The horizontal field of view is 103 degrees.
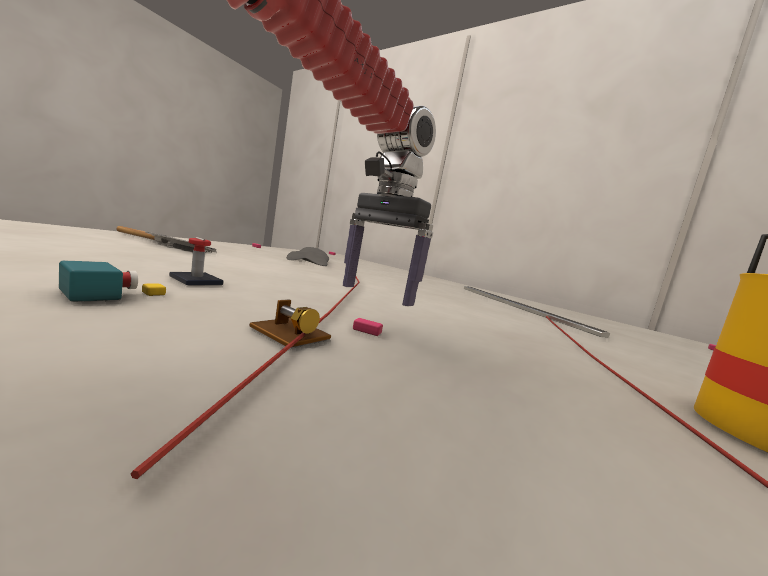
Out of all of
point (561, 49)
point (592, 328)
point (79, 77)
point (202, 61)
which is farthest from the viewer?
point (202, 61)

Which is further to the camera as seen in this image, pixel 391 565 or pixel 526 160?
pixel 526 160

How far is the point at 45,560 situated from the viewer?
0.465ft

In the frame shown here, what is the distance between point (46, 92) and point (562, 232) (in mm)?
3695

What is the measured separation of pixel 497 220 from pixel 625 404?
5.251 feet

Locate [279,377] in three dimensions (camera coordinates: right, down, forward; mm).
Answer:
(-118, 101, 346)

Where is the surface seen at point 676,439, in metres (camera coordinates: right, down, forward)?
(0.359, 0.186, 0.377)

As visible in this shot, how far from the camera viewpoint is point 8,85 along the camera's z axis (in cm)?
211.5

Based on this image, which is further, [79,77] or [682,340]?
[79,77]

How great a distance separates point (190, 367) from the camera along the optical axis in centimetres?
33.2

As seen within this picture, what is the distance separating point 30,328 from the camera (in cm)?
35.1

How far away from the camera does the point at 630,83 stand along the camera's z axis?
1524 millimetres

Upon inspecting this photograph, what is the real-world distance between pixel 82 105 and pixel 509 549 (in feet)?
12.055

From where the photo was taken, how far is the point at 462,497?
224 mm

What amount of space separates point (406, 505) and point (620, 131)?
79.49 inches

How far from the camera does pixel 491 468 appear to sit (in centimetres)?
26.1

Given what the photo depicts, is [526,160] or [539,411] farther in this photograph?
[526,160]

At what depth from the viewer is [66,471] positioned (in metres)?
0.187

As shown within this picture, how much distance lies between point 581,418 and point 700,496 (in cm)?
11.7

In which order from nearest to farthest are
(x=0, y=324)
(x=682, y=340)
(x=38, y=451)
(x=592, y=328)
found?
(x=38, y=451)
(x=0, y=324)
(x=592, y=328)
(x=682, y=340)

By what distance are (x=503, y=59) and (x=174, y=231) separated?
3231 millimetres

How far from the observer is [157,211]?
2969 mm

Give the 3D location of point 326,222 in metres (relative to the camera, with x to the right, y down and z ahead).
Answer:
(-0.517, -0.588, 2.754)
